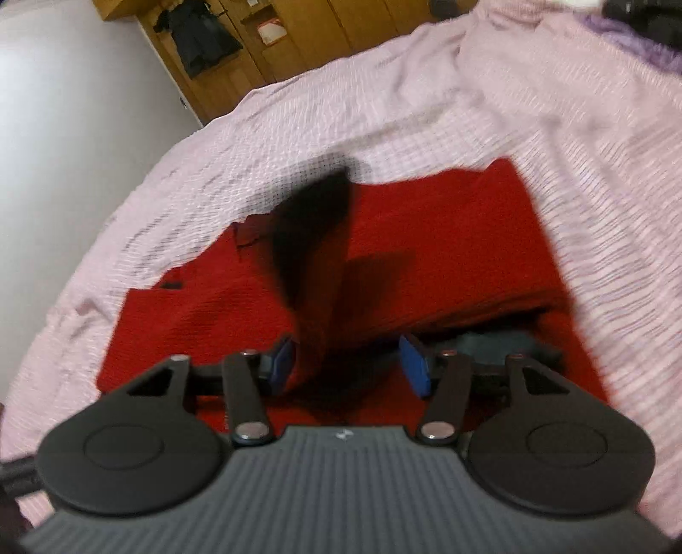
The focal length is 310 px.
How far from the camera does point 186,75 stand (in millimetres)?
2725

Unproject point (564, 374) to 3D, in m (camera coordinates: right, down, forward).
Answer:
(0.109, 0.055, 0.124)

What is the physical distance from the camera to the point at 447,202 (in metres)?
0.249

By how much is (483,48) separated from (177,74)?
3437 mm

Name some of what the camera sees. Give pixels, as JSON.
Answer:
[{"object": "black cuff", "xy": [312, 239]}]

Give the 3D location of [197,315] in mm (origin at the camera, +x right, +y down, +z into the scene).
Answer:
(-128, 45, 253)

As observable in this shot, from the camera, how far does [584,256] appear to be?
16.2cm

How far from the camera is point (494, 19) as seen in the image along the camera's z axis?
0.721 m

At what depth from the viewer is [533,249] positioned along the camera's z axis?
16.6 cm

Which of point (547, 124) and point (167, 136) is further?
point (167, 136)

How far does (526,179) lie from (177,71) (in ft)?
12.272

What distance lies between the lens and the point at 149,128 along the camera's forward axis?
2.362 meters

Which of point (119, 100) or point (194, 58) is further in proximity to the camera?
point (194, 58)

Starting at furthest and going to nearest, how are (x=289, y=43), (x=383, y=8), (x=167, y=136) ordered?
(x=167, y=136)
(x=289, y=43)
(x=383, y=8)

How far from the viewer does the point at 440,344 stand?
0.556 ft

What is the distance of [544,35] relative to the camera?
18.30 inches

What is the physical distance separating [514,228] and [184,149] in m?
1.246

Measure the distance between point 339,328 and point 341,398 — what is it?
0.141 ft
